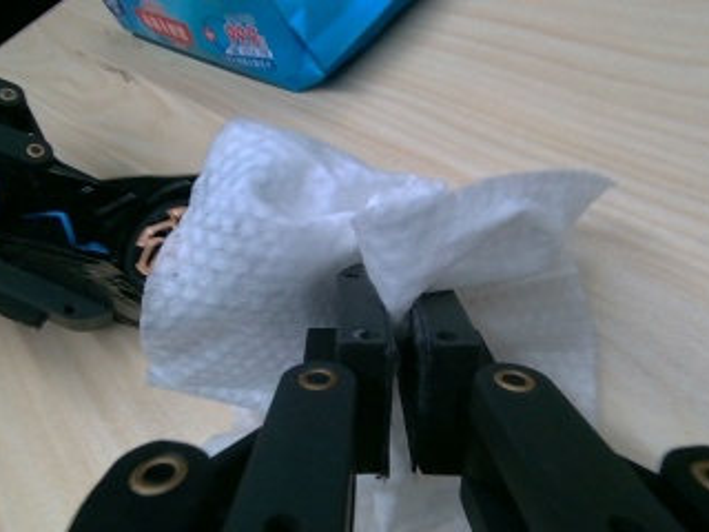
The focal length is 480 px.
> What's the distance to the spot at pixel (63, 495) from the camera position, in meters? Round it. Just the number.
0.14
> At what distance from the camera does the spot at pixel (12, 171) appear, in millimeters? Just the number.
159
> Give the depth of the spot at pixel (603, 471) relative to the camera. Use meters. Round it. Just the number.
0.05
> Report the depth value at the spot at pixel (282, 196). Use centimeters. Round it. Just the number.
10
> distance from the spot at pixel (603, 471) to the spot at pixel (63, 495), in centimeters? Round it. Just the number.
16
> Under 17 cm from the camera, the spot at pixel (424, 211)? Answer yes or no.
yes
